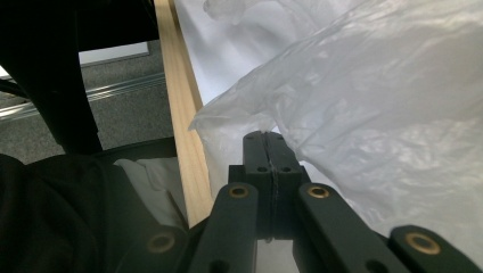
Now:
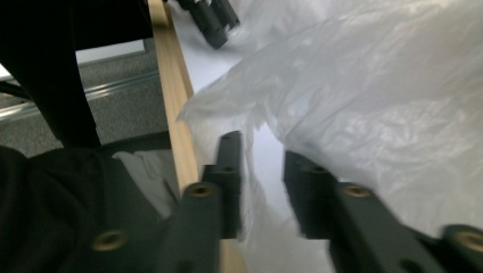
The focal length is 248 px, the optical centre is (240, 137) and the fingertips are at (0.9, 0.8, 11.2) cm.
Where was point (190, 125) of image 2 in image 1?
[202, 135]
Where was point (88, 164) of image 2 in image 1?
[89, 173]
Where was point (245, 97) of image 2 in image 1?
[257, 105]
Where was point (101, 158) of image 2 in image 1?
[103, 166]
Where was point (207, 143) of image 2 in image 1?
[220, 152]
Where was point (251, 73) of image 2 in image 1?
[262, 82]
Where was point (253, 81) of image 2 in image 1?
[265, 90]
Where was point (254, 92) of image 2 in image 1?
[266, 100]
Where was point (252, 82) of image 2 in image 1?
[264, 91]
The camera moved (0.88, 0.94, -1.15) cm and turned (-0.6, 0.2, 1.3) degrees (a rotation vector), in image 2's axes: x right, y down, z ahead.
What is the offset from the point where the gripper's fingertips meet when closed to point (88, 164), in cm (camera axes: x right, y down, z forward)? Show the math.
Same point in image 1: (89, 173)
Lens distortion: small
Without the rotation = (89, 173) rotated by (0.6, -0.2, -1.3) degrees = (89, 174)
Shift in y = 174 - 164 = 10 px
Pixels from centre = 174 - 137 = 37 px
Depth = (focal length · move down - pixels from centre · move ahead) / shift = (248 · 0.94 - 37 · (-1.15)) / 10 = (233.12 - (-42.55)) / 10 = 275.67 / 10 = 27.6 cm
Right of the camera ≈ -17.1 cm
Down from the camera ≈ 3.1 cm
From the fingertips = (right, down, depth) - fingertips = (-17.1, 3.1, 27.6) - (0.9, 0.8, 11.2) = (-18.0, 2.3, 16.4) cm
Is that point where the fingertips would close? no
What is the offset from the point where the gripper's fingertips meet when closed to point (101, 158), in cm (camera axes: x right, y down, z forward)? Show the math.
Same point in image 1: (103, 166)
Lens distortion: small
Without the rotation = (103, 166) rotated by (0.6, -0.2, -1.3) degrees = (103, 167)
Shift in y = 167 - 158 = 9 px, too small to triangulate
Estimated depth ≈ 27.7 cm
Right of the camera = (x - centre x) · depth / focal length = (101 - 240) · 27.7 / 248 = -15.5 cm
Down from the camera = (y - centre y) · depth / focal length = (158 - 137) · 27.7 / 248 = 2.3 cm
From the fingertips = (right, down, depth) - fingertips = (-15.5, 2.3, 27.7) - (0.9, 0.8, 11.2) = (-16.4, 1.5, 16.5) cm
Is that point where the fingertips would close? no
